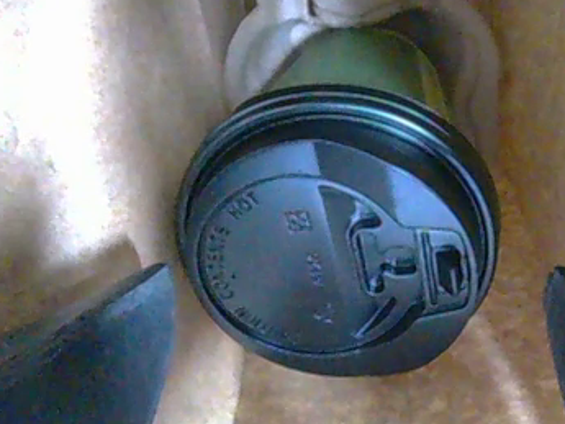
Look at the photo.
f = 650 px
**Does the camera see the spot at [66, 284] from a shorter distance than the spot at [31, 347]? (Y/N)**
N

**Distance from the spot at [100, 244] to the spot at [31, 347] in cm? Digits only.**
4.7

**What's the camera's distance to the spot at [51, 239] in cm? Digits only.**
13.1

**How far off is the spot at [100, 244] from whoever took this picture in cm? Digits only.**
14.7

**camera to the spot at [36, 123] distance pls
(Unit: cm) Digits only.**
12.8

